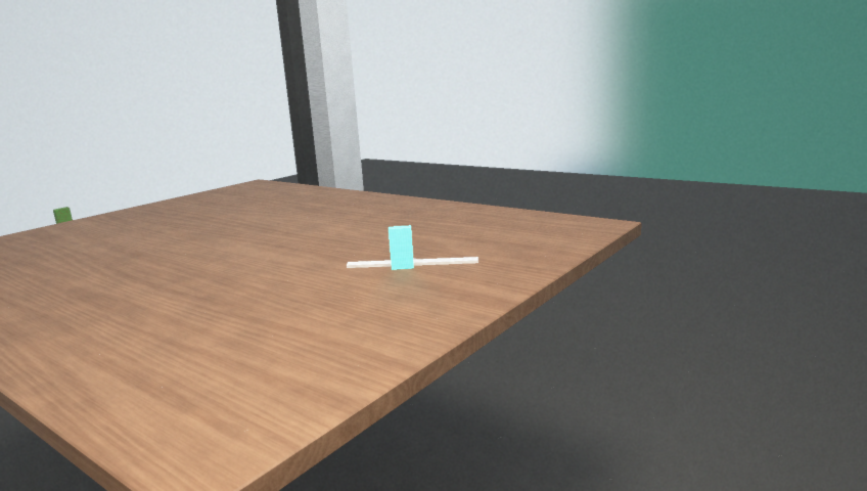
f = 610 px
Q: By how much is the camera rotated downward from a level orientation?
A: 17 degrees
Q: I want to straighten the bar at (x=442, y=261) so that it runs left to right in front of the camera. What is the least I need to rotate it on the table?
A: 3 degrees
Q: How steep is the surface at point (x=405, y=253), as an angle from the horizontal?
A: 90 degrees
